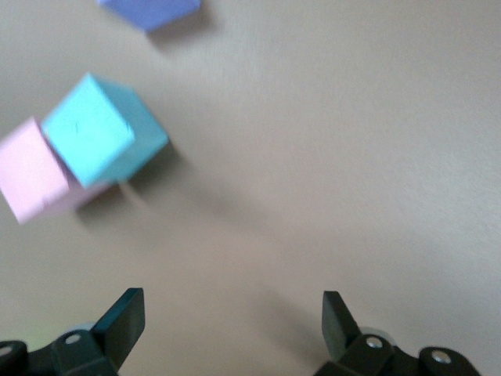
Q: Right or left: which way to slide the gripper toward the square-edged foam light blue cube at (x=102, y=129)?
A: Left, as far as I can tell.
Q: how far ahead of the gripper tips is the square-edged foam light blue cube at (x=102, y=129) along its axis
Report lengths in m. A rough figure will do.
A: 0.07 meters from the fingertips.
